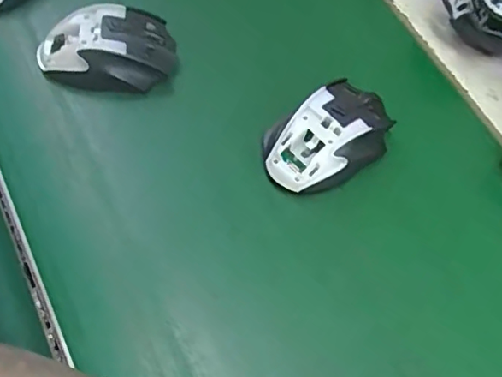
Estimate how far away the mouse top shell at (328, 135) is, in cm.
43.8
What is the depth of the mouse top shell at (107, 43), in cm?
46.7
